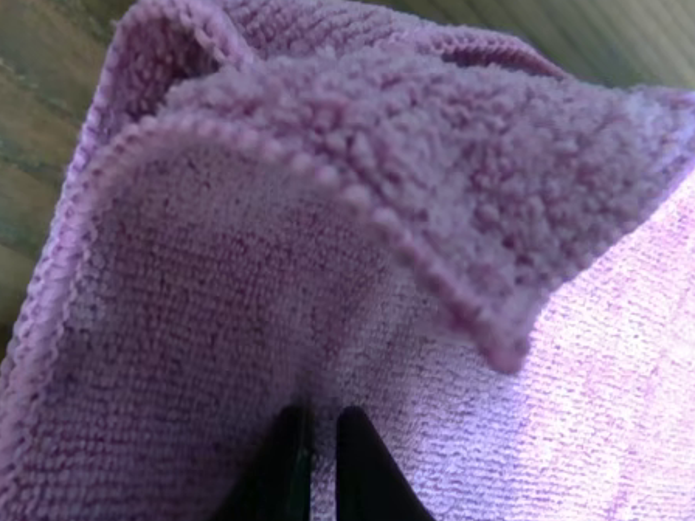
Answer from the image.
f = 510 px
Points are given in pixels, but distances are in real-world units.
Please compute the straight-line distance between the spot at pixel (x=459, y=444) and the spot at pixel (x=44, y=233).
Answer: 9.0 cm or so.
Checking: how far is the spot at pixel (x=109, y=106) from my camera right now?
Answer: Somewhere near 6.4 cm.
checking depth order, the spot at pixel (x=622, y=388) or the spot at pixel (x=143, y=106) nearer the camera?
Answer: The spot at pixel (x=143, y=106) sits closer.
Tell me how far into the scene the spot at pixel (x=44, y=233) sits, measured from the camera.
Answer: That's 6.8 cm.
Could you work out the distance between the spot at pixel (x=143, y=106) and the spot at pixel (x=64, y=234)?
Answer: I'd say 2.0 cm.
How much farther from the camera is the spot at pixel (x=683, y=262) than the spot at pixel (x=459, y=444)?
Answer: Around 3.3 cm deeper.
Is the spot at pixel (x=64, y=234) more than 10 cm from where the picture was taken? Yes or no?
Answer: no
